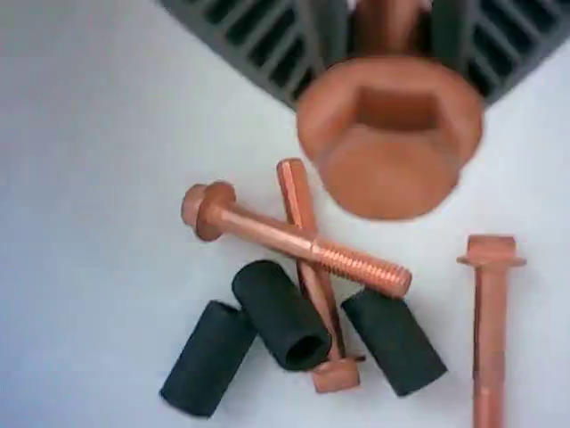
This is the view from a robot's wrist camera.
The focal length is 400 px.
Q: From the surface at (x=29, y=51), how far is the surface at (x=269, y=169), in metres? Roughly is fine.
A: I'd say 0.16 metres.
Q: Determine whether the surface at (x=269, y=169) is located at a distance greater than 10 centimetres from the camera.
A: yes
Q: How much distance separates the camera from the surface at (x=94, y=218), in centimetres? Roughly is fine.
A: It's roughly 26 centimetres from the lens.
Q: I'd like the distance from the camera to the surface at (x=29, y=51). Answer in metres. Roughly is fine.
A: Roughly 0.25 metres from the viewpoint.
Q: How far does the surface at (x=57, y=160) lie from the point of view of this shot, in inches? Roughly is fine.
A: Somewhere near 10 inches.
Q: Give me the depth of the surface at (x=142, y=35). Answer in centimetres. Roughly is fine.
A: Close to 25 centimetres.
